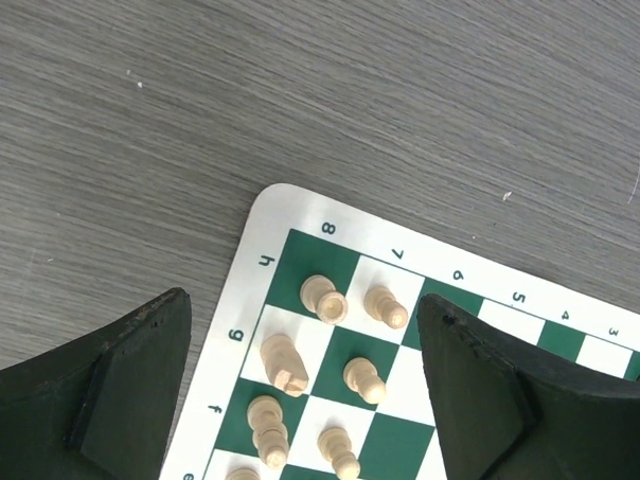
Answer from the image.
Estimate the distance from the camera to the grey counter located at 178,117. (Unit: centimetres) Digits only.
19.6
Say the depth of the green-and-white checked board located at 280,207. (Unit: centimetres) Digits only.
21.0
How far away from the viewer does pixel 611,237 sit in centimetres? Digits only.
26.0
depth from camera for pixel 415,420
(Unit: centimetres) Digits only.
24.0
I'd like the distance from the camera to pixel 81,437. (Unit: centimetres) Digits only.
7.7
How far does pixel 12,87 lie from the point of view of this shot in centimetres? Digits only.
17.9
